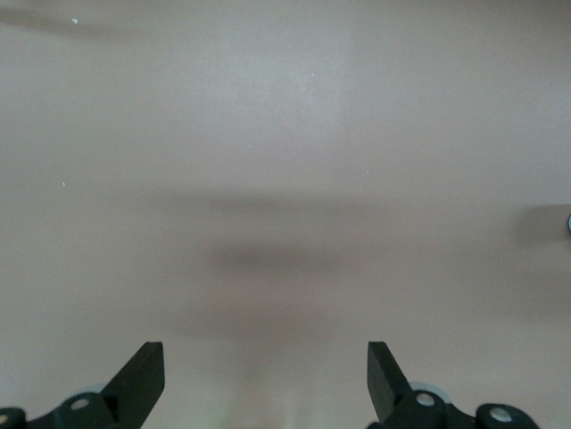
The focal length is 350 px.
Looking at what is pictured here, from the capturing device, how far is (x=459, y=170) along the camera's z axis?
0.575 meters

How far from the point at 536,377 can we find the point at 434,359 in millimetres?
216

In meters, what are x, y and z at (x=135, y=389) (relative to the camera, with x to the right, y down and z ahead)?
(-0.056, 0.062, 0.124)

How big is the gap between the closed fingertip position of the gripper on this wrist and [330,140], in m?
0.443

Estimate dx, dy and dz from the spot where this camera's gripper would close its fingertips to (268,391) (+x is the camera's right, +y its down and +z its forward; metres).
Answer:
(-0.028, 0.279, 0.517)

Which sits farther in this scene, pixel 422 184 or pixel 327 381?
pixel 327 381

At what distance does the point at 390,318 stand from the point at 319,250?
192mm

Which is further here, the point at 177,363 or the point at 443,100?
the point at 177,363

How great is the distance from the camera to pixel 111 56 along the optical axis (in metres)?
0.518

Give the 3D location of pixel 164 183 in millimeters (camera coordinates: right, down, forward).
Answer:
(-204, -57, 570)

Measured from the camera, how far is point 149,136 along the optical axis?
0.549 meters

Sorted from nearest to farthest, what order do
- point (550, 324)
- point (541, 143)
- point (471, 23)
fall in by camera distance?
point (471, 23), point (541, 143), point (550, 324)

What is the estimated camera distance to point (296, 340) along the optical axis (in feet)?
2.141

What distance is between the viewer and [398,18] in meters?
0.513

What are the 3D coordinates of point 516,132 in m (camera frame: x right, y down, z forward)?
(0.372, -0.140, 0.560)

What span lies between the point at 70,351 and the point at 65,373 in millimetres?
51

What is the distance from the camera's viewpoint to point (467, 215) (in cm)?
59.5

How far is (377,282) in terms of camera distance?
0.625 metres

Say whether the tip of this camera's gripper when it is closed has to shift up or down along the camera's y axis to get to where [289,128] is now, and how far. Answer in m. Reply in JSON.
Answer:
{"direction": "up", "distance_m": 0.206}

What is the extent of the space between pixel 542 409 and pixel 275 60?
85.4 cm

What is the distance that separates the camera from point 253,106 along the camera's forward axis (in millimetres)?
541

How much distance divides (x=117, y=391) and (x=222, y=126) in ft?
1.572

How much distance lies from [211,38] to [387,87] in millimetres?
279

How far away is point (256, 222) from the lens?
1.938 ft

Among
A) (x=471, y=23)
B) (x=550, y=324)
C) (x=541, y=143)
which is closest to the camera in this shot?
(x=471, y=23)

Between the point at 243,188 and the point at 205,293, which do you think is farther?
the point at 205,293

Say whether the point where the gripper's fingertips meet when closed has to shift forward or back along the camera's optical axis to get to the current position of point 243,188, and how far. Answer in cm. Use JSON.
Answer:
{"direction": "forward", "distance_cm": 41.0}
